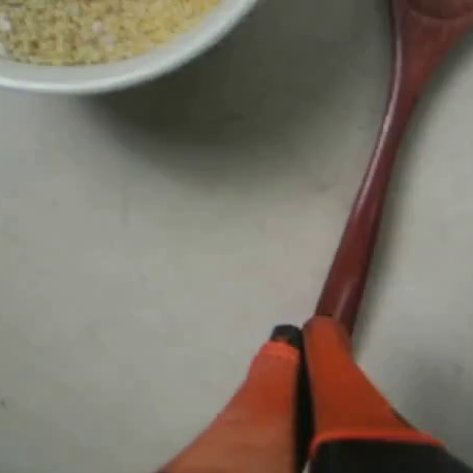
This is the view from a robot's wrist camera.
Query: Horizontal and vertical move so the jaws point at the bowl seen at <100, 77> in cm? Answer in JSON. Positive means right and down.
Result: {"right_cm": -4.8, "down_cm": -6.4}
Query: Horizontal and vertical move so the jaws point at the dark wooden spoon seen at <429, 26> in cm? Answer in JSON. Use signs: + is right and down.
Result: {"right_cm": 4.0, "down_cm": -7.6}
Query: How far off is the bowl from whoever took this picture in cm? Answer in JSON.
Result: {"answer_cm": 12.2}
